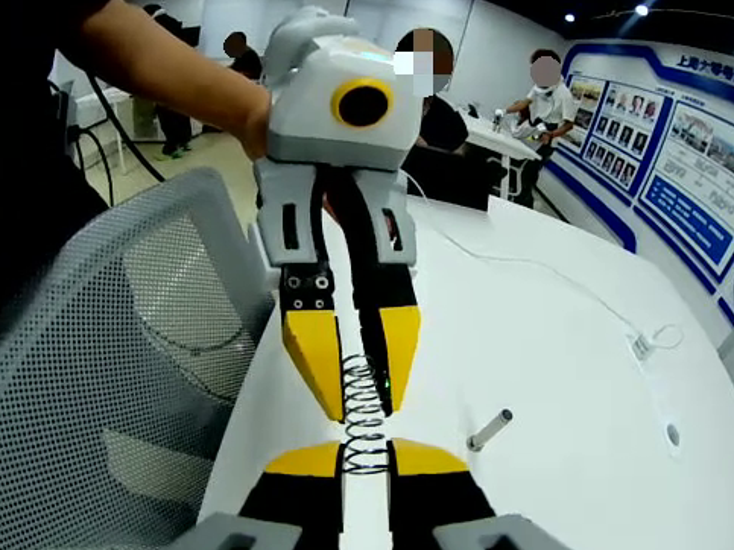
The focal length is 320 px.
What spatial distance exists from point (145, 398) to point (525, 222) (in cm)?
80.7

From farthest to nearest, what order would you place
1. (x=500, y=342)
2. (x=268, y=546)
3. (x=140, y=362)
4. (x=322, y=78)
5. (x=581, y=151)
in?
(x=581, y=151)
(x=500, y=342)
(x=140, y=362)
(x=322, y=78)
(x=268, y=546)

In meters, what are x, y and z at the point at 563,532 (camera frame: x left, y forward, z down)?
(-0.181, 0.177, 0.233)

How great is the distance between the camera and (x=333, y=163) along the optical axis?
0.16 meters

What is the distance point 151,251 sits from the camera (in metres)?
0.21

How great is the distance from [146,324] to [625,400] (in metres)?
0.57

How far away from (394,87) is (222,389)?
1.002 ft

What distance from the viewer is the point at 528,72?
3.53 metres

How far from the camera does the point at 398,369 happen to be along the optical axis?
0.439 feet

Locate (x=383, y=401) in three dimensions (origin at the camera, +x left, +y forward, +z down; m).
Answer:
(-0.007, 0.130, 0.055)

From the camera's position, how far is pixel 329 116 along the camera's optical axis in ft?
0.44

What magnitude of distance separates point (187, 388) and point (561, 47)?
5.47 meters

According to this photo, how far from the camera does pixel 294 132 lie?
0.14 metres

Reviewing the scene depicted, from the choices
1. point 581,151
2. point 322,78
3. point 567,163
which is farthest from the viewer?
point 567,163

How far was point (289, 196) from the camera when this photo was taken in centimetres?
15.2

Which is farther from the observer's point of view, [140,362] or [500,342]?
[500,342]

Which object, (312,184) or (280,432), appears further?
(280,432)

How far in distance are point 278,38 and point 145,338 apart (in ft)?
0.76

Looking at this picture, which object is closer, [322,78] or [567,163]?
[322,78]

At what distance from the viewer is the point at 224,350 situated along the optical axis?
11.71 inches

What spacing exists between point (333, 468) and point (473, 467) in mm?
216

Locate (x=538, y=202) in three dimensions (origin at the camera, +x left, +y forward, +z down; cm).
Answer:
(-227.7, 375.3, -98.6)

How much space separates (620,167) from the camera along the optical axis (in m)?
2.28
